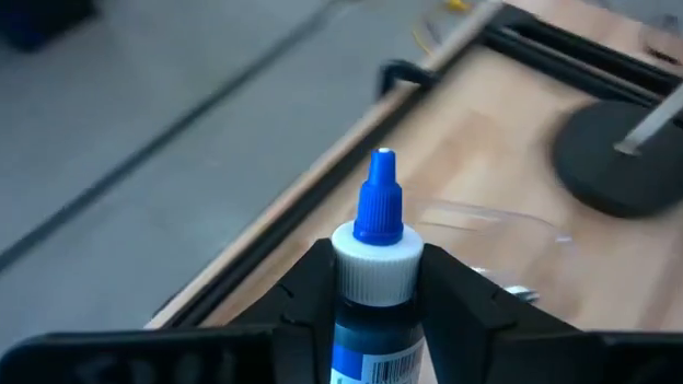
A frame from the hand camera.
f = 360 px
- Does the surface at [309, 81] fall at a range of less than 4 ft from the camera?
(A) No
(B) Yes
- A
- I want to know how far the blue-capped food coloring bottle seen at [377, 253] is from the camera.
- 0.3 ft
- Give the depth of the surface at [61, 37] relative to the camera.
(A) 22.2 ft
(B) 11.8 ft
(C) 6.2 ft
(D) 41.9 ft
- C
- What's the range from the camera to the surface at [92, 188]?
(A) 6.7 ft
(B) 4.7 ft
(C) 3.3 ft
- B
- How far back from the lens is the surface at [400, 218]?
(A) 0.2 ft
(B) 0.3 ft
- B
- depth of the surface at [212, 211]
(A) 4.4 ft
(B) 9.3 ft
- A
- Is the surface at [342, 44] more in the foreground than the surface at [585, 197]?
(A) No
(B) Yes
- A
